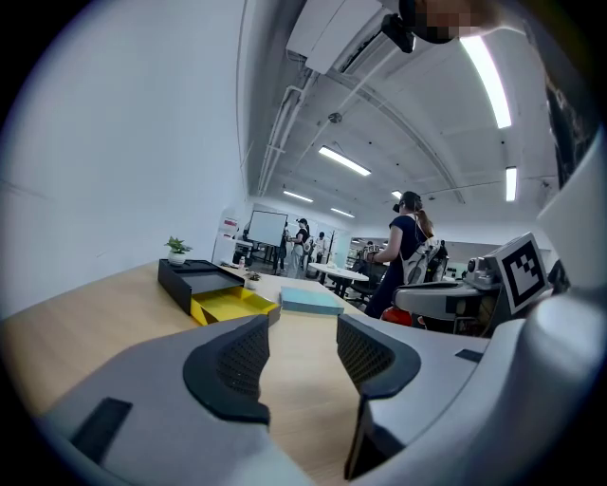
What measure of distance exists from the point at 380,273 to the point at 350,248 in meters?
2.28

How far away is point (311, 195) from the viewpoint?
5454 millimetres

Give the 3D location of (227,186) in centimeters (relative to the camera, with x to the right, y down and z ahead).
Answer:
(-113.6, -83.7, 188.8)

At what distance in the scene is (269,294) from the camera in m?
0.62

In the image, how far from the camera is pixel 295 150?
3901 mm

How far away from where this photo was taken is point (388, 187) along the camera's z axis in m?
4.50

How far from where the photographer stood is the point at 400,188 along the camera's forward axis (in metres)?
4.25

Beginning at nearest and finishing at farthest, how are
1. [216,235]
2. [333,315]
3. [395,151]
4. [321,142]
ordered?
[333,315] < [216,235] < [395,151] < [321,142]

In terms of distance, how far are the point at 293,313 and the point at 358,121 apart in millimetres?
3534

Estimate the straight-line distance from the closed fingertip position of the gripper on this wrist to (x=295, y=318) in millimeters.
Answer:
400

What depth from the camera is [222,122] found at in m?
0.93

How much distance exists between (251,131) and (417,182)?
15.562 ft

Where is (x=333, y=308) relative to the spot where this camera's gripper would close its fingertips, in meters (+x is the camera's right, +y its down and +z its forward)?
(0.109, 0.207, 0.428)

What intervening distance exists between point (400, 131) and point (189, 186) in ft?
11.97

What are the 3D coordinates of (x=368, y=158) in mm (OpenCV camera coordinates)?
(1789, -2345, 3461)

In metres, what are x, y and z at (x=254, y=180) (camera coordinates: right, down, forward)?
(-1.941, -2.449, 5.202)

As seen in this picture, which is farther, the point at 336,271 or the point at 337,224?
the point at 337,224

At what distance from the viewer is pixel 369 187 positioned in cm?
488.4

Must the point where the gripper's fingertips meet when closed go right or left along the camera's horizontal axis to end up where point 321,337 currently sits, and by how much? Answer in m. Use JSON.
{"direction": "right", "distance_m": 0.044}

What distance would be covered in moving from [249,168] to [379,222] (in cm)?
511.3

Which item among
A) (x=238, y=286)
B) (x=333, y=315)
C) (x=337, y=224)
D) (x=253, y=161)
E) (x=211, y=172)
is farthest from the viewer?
(x=337, y=224)

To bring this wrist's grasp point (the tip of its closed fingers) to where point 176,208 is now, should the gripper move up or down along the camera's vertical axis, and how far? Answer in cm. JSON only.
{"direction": "up", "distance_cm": 27.5}

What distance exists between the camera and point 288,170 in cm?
520.6

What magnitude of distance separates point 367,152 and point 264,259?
5.16m

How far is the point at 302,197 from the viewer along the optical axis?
529.2cm

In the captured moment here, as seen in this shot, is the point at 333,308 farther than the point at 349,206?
No

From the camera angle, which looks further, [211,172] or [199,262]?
[211,172]
